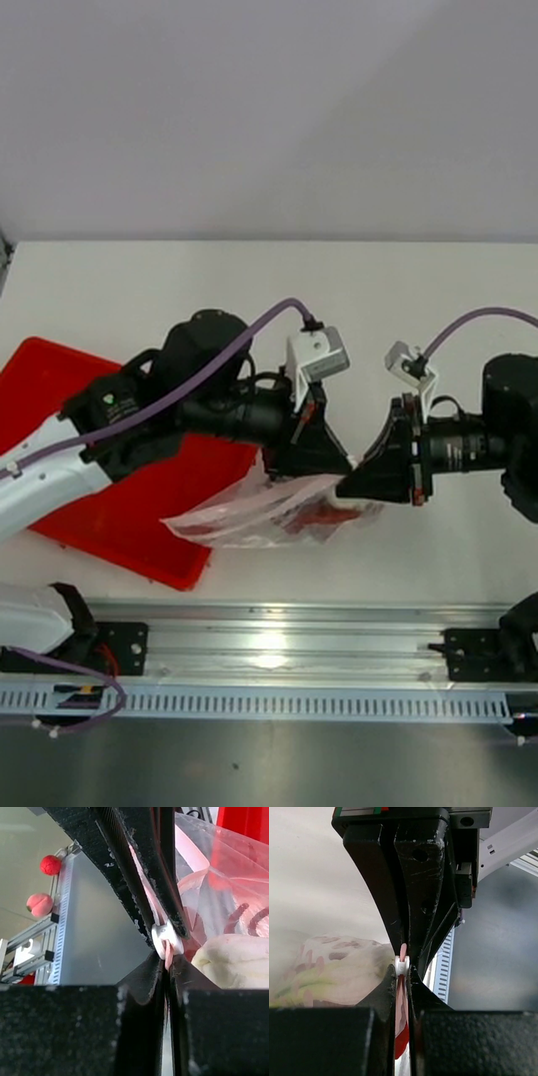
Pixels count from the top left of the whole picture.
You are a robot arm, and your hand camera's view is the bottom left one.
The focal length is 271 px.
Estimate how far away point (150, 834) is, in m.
0.098
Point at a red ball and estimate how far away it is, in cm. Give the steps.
Position in the image: (49, 863)
Edge pixels: (47, 875), (54, 855)
Size in the image = √((54 - 47)² + (875 - 855)²) = 21 px
Real size ≈ 7.3 cm
Distance = focal length × real size / size in the image = 271 × 7.3 / 21 = 94.2 cm
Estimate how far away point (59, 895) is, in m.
0.878
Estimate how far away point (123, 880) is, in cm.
10.7
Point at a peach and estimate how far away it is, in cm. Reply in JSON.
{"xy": [41, 904], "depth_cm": 83.4}
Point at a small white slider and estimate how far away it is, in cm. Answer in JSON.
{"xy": [166, 936], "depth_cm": 11.9}
